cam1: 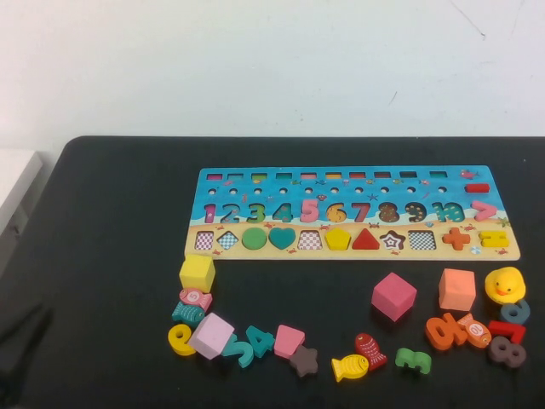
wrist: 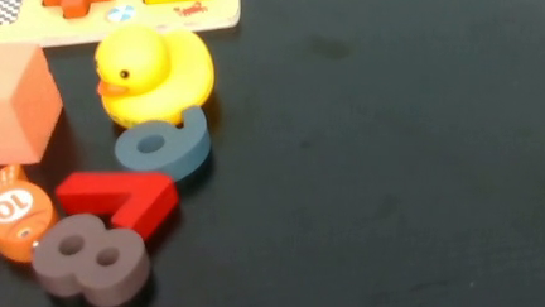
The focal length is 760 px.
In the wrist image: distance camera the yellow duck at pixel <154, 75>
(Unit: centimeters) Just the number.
29.8
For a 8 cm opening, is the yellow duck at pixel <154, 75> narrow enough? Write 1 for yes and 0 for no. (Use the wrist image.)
1
